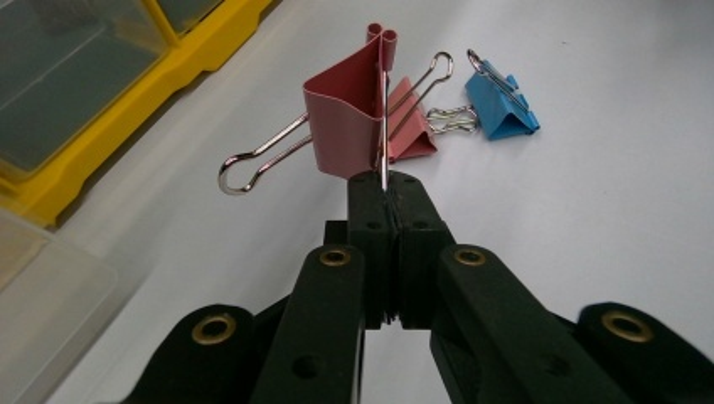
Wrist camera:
Checking: how far is the pink binder clip located at x=347, y=122 from my camera right now? No need to be exact. Tell me briefly.
Around 101 millimeters.
How far away does pixel x=440, y=32 sit from the point where this was shot? No need to be exact. Tell me briefly.
252 millimeters from the camera.
how far away is pixel x=128, y=142 from the camera in this shot
No need to be exact. Tell me briefly.
Estimated at 228 millimeters.
